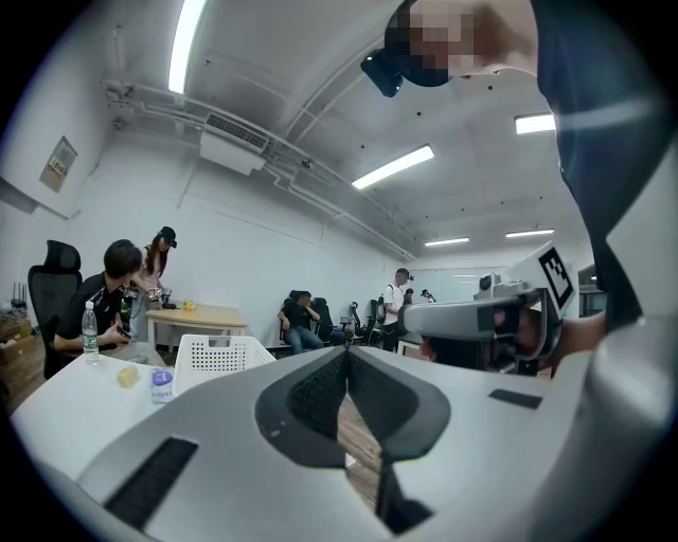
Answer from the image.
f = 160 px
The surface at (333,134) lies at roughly 2188 millimetres from the camera.
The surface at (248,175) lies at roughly 2169 millimetres from the camera.
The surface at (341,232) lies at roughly 3766 millimetres from the camera.
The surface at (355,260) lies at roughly 4044 millimetres from the camera.
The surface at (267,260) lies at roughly 2560 millimetres from the camera.
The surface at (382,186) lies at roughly 3457 millimetres from the camera.
